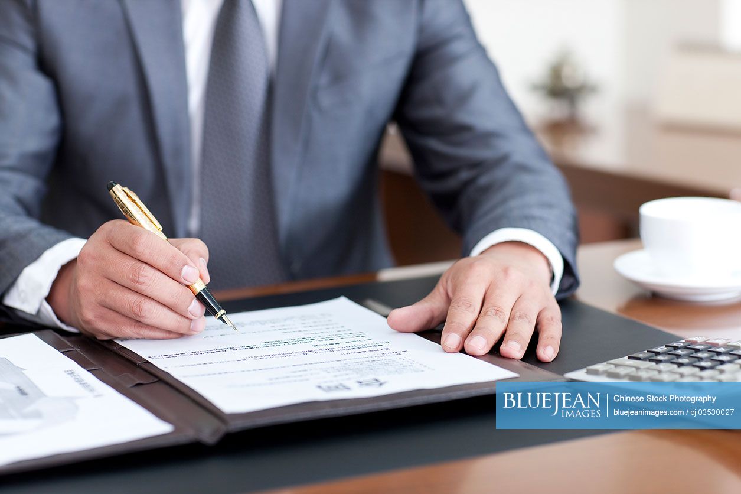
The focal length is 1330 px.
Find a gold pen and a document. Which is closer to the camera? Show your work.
Gold pen: pixel (156, 227), depth ≈ 102.9 cm
Document: pixel (308, 357), depth ≈ 92.8 cm
Depths: 92.8 < 102.9
Answer: document
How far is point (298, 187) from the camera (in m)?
1.419
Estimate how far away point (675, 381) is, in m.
0.871
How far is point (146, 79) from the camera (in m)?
1.359
